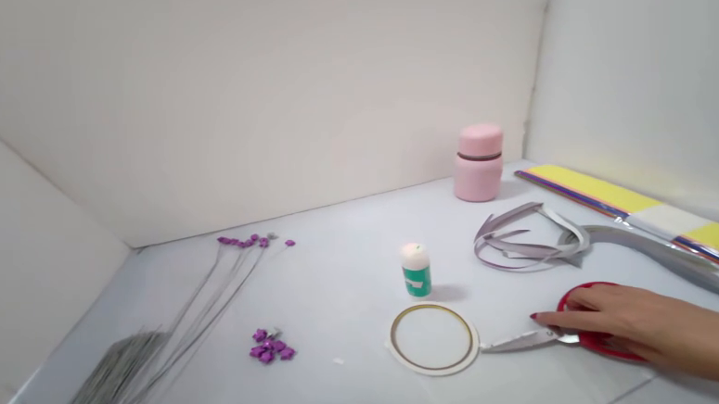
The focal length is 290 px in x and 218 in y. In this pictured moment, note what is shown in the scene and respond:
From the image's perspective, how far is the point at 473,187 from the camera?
49.2 cm

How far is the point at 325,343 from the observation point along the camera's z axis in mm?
299

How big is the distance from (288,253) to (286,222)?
0.094 m

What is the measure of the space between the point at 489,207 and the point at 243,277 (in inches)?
16.30

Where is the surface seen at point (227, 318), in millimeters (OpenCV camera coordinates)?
(-158, 187, 351)

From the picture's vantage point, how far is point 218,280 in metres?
0.416

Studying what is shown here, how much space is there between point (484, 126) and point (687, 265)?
0.344m

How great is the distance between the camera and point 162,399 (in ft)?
0.901

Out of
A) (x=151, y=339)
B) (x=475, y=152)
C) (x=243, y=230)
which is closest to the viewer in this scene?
(x=151, y=339)

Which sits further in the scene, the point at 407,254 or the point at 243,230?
the point at 243,230

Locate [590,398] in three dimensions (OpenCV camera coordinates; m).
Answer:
(0.189, 0.214, 0.222)

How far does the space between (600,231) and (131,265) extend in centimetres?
69.8

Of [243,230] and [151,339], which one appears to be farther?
[243,230]

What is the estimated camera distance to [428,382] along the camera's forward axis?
25.0 cm

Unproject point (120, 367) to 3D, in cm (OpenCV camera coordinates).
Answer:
(-24.8, 23.0, 30.7)

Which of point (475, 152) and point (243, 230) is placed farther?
point (243, 230)

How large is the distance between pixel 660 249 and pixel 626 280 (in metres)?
0.087

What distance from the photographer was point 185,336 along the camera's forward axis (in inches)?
13.25

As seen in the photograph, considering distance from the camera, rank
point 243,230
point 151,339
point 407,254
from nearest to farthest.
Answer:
point 407,254
point 151,339
point 243,230

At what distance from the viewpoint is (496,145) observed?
0.450 m

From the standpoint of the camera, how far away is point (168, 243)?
0.503m

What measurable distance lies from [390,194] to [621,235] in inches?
14.45

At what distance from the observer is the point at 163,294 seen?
39.9 centimetres
